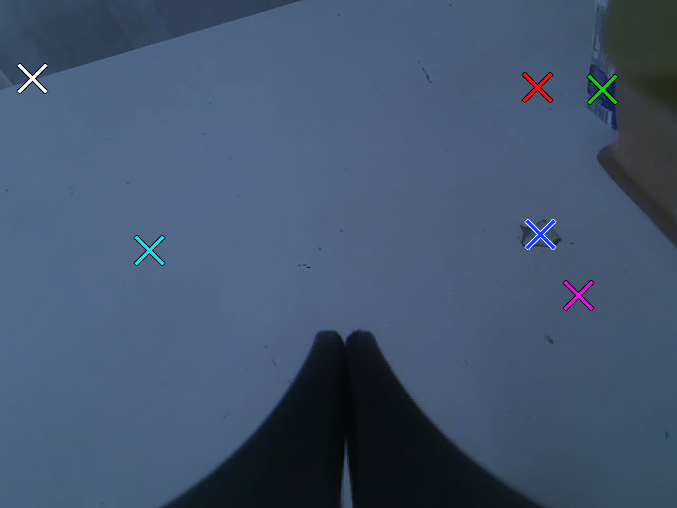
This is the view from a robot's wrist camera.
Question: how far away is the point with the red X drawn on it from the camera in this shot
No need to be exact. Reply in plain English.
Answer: It's about 0.40 meters away.

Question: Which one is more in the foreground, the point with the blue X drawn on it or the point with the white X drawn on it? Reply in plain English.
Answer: Closer: the point with the blue X drawn on it

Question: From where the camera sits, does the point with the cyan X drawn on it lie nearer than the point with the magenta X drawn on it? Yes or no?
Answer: no

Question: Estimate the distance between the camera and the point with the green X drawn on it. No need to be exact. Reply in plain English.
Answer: That's 0.34 meters.

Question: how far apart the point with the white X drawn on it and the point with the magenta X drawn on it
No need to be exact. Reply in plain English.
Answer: roughly 0.65 meters

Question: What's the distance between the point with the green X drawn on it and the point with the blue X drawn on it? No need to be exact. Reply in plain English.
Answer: They're about 0.12 meters apart.

